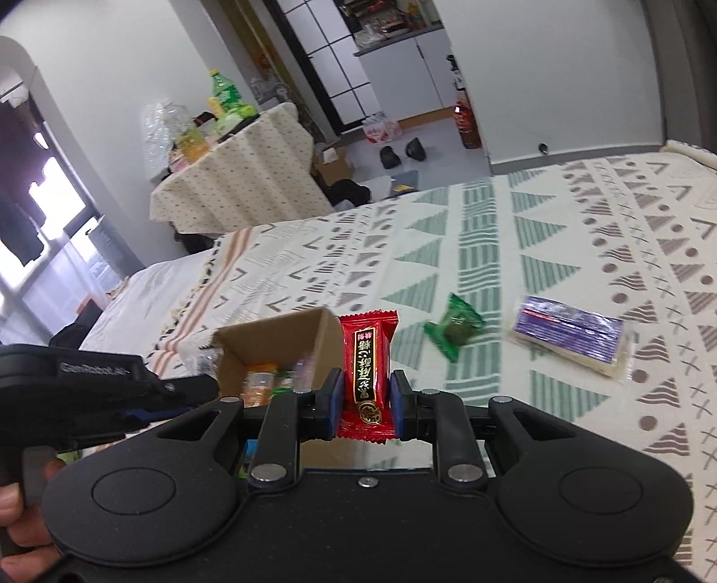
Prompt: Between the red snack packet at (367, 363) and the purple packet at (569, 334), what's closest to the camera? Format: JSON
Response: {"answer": "red snack packet"}

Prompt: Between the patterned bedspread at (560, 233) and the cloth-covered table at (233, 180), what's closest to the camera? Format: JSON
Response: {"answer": "patterned bedspread"}

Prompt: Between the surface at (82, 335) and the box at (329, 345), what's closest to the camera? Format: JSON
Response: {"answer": "box at (329, 345)"}

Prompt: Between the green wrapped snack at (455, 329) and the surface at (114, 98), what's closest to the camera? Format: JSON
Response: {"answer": "green wrapped snack at (455, 329)"}

